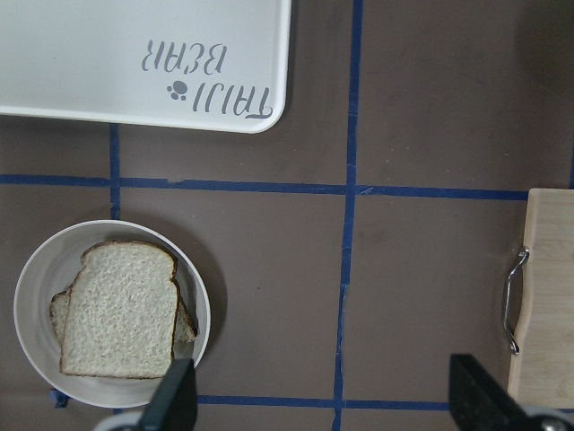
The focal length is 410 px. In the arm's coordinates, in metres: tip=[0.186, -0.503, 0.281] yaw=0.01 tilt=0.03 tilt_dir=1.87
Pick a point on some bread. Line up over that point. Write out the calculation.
Bread: pixel (120, 319)
Spot straight below the gripper: (303, 253)
Error right in the image ≈ -0.182 m
Error up in the image ≈ -0.055 m
Image right, in the arm's axes = (cos(yaw), sin(yaw)) = (cos(0.01), sin(0.01)) = (1.000, 0.010)
Image up, in the arm's axes = (-sin(yaw), cos(yaw)) = (-0.010, 1.000)
Move = error right × image right + error up × image up = -0.182 × (1.000, 0.010) + (-0.055) × (-0.010, 1.000) = (-0.181, -0.057) m
Target = tip + move = (0.186, -0.503) + (-0.181, -0.057) = (0.005, -0.560) m
Distance to move = √((-0.181)² + (-0.057)²) = 0.190 m
Lined up before moving (within 0.02 m)? 0.190 ≥ 0.02, so no
